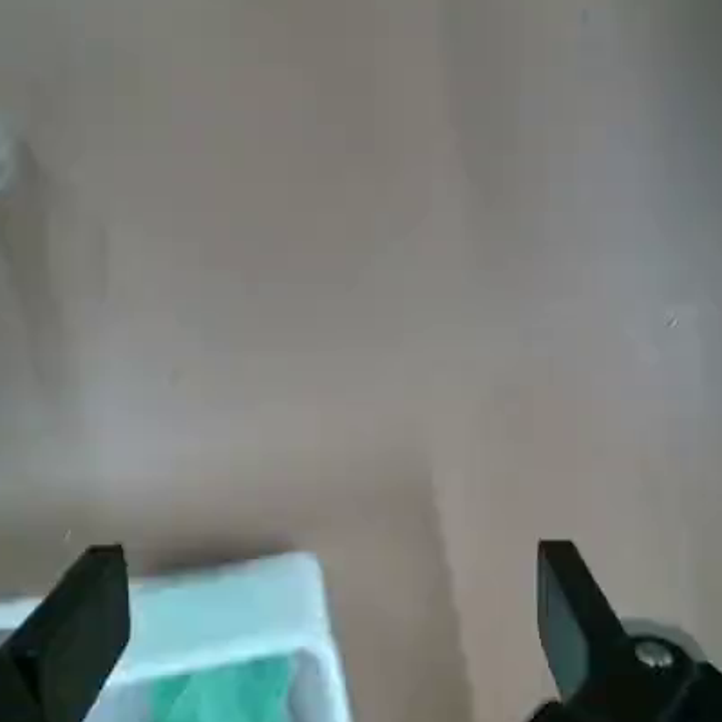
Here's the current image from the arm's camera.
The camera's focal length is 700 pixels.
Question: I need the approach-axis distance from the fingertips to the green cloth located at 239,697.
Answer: 0.182m.

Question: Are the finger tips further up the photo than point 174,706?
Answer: Yes.

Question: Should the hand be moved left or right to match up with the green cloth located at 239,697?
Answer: Left.

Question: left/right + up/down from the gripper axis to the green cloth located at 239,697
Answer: Left by 0.062m, down by 0.170m.

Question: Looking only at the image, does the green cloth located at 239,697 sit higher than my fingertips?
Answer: No.

